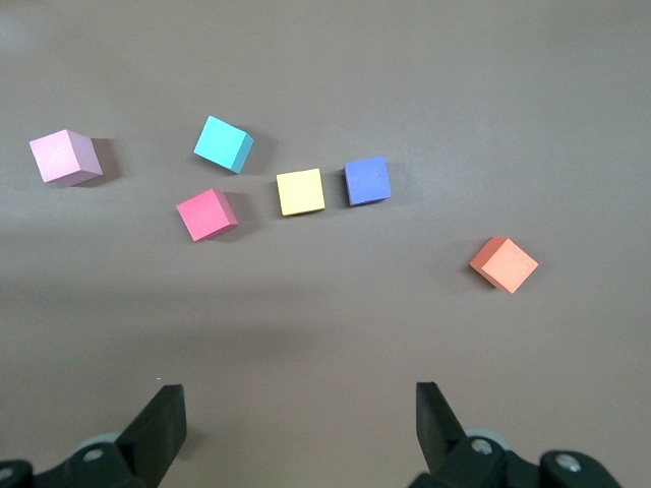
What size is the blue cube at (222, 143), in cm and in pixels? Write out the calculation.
Real span ≈ 7.1 cm
Endpoints: (201, 134), (247, 155)
Span in the image = √((247 - 201)² + (155 - 134)²) = 51 px
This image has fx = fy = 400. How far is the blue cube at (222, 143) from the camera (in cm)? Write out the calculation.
Distance from the camera = focal length · real span / span in the image = 400 · 7.1 / 51 = 55.7 cm
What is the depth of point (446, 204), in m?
0.63
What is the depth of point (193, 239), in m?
0.58
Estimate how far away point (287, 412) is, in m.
0.65
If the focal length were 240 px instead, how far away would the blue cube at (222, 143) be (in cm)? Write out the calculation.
Distance from the camera = focal length · real span / span in the image = 240 · 7.1 / 51 = 33.4 cm
